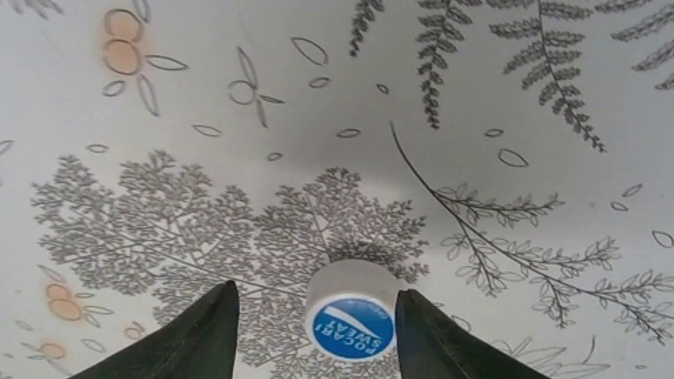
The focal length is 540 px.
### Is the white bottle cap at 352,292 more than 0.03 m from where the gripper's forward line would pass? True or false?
False

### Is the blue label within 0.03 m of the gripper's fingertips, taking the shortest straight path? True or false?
True

